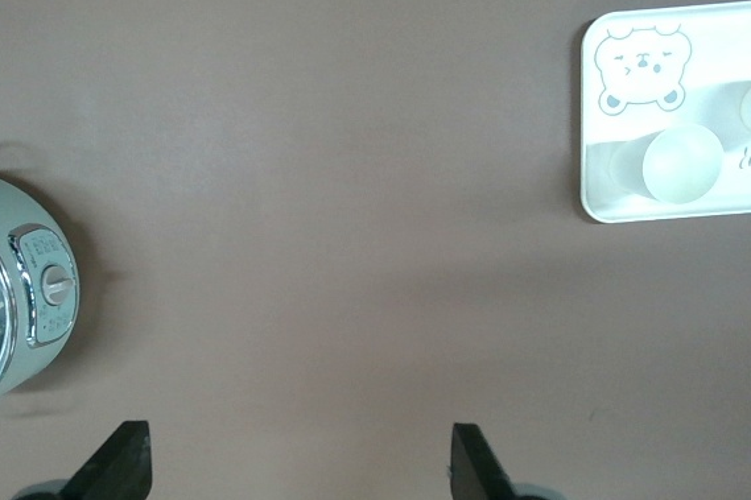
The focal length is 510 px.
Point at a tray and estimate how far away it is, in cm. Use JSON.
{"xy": [712, 54], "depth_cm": 54.5}
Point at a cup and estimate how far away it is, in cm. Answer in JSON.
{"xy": [683, 164], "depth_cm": 48.3}
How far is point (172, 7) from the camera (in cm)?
54.3
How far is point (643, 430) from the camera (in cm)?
61.8
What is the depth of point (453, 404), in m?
0.61
